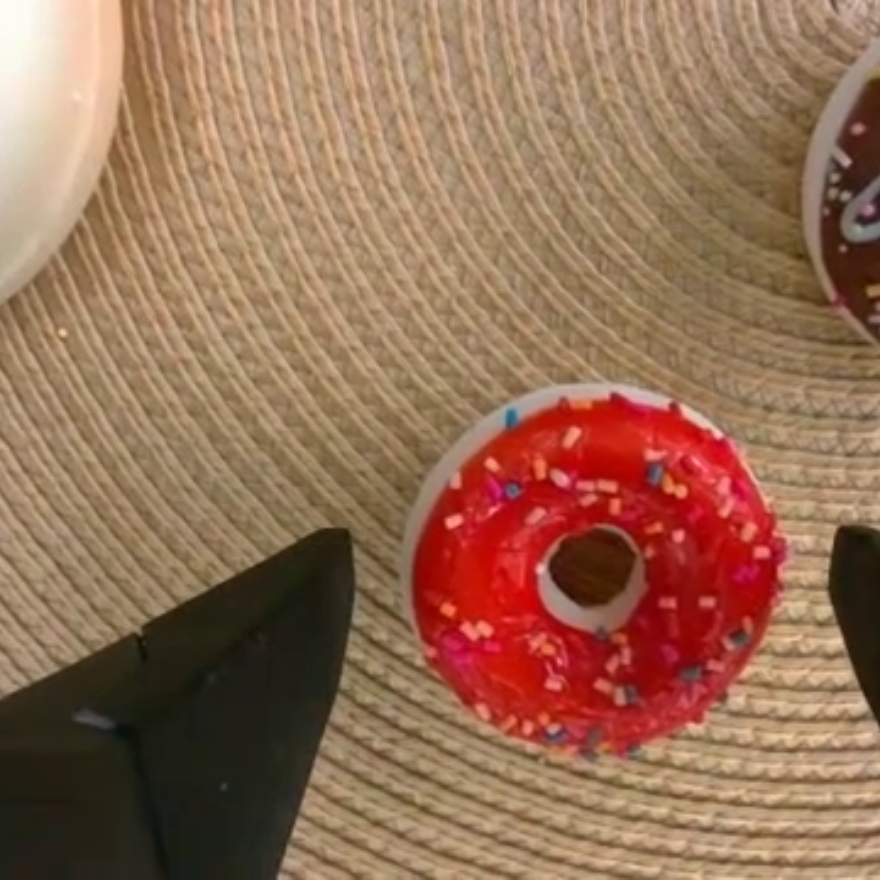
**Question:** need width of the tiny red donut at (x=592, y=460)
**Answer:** 4.9 cm.

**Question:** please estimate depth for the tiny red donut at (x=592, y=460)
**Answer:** 10.1 cm.

